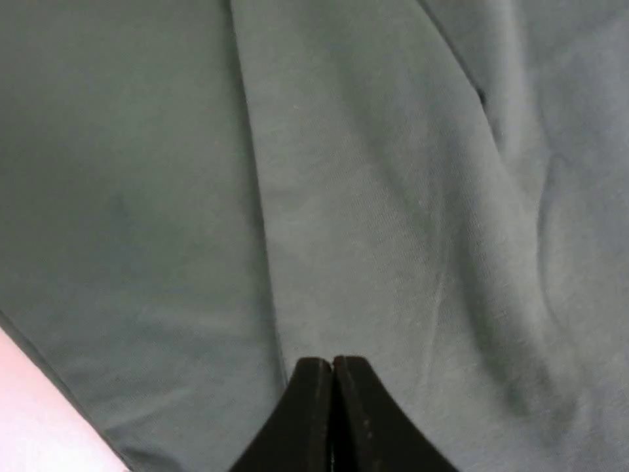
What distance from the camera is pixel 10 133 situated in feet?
0.675

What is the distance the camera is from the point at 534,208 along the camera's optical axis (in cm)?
18.0

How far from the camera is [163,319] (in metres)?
0.197

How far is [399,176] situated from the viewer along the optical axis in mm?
186

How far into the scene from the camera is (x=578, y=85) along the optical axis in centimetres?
18.3

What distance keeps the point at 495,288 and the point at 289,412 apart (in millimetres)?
105

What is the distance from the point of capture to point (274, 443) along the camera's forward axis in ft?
0.270

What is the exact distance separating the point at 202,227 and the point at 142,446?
75 millimetres

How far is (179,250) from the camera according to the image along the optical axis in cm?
19.5

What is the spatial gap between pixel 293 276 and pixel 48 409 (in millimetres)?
97

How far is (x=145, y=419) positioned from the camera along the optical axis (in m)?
0.196

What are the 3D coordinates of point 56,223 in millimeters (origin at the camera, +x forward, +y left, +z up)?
(202, 88, 4)

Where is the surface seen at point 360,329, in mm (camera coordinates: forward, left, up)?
(184, -14, -29)

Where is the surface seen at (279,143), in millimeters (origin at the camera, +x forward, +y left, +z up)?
(192, 11, 30)

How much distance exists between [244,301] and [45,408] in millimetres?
79

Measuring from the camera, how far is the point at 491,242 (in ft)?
0.590

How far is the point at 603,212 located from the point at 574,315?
3.2cm
